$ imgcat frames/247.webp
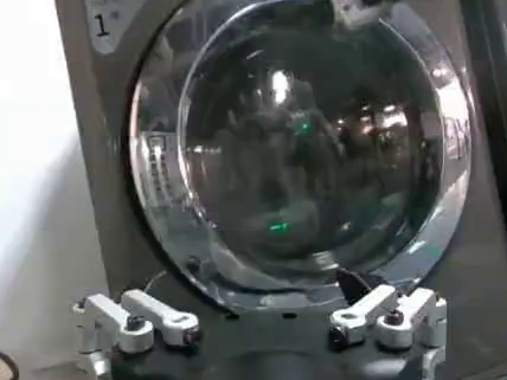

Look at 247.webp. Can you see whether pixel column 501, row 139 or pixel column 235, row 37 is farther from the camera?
Farther: pixel column 501, row 139
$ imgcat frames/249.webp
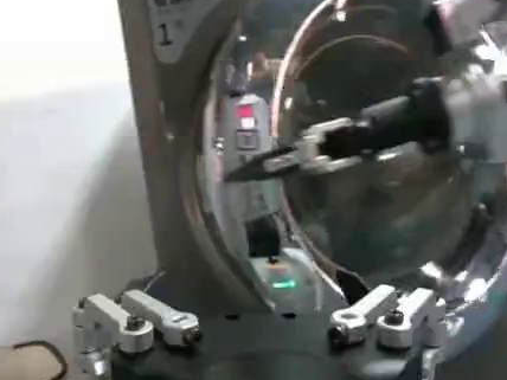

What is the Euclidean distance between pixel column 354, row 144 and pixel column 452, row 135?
I get 7.9 cm.
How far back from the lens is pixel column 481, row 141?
Depth: 32.9 cm.
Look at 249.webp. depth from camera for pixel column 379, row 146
The camera is 33.0 cm from pixel column 379, row 146.
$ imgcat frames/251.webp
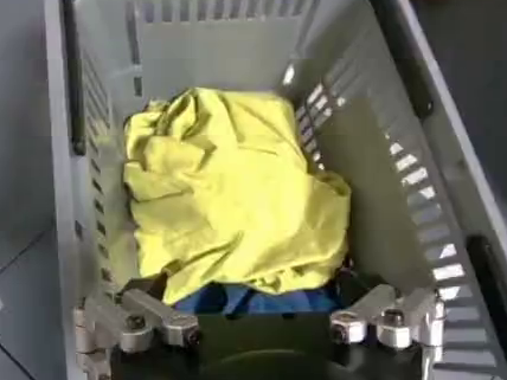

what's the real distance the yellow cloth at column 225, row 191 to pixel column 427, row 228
Straight line: 19.2 cm.
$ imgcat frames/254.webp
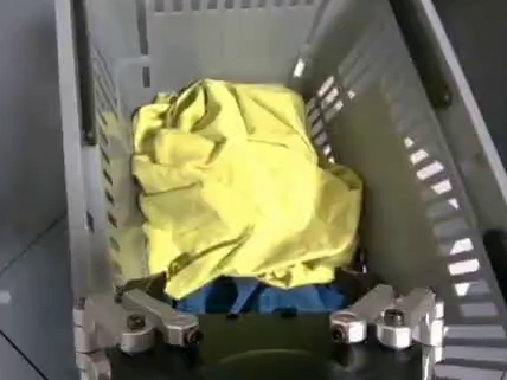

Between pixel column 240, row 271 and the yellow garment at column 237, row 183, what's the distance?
Close to 8.8 cm.
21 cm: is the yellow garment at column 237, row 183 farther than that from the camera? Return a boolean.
True
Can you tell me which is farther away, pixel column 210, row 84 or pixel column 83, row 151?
Pixel column 210, row 84 is the farther one.
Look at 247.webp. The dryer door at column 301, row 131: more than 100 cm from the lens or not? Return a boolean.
False
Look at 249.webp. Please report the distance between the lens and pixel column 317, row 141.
It's 31.0 cm away.
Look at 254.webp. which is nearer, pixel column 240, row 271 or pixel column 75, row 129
The closer one is pixel column 75, row 129.
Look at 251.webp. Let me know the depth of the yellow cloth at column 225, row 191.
About 40.6 cm from the camera.
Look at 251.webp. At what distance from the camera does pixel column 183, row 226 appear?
The depth is 40.0 cm.
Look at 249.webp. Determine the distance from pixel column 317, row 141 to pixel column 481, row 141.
Approximately 13.9 cm.
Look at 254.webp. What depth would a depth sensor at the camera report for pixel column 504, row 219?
Approximately 29.0 cm.
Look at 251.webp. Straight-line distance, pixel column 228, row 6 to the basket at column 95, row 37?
Just about 12.9 cm.
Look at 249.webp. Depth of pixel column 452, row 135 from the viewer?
Maybe 32.7 cm.
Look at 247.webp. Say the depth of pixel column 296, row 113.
I'd say 71.5 cm.
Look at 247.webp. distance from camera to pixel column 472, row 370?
It's roughly 73.5 cm from the lens.
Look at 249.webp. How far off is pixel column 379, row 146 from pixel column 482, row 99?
Straight line: 8.6 cm.
